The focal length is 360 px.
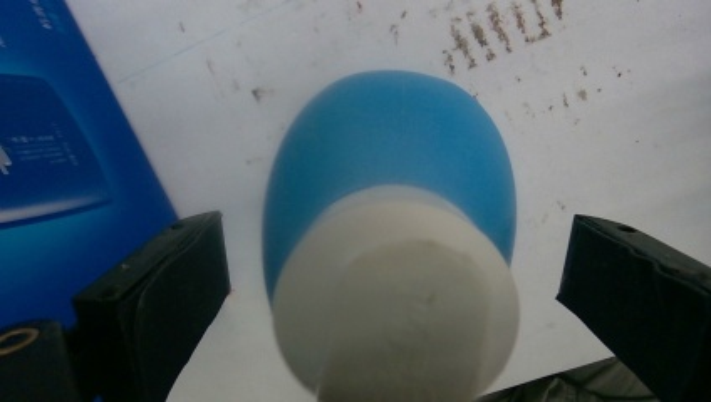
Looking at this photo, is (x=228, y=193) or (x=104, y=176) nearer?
(x=104, y=176)

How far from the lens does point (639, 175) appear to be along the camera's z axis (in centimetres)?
22.3

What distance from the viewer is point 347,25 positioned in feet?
0.692

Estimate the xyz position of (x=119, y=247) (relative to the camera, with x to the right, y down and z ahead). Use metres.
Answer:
(-0.122, 0.024, 0.188)

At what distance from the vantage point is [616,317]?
3.05 inches

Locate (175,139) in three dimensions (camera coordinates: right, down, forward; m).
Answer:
(-0.114, -0.039, 0.231)

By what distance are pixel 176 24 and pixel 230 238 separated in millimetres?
136

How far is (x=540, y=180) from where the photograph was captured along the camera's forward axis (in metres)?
0.227

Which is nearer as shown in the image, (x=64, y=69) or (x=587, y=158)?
(x=64, y=69)

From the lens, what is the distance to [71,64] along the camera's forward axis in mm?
199

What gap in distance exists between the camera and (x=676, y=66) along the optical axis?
0.682 feet

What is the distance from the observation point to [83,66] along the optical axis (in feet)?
0.678

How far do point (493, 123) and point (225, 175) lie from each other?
0.172m

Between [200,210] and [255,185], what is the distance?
0.042 m

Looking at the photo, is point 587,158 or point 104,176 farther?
point 587,158

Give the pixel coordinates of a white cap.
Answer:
(398, 293)

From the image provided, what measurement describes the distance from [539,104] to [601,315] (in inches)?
6.61

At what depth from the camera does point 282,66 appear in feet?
0.714
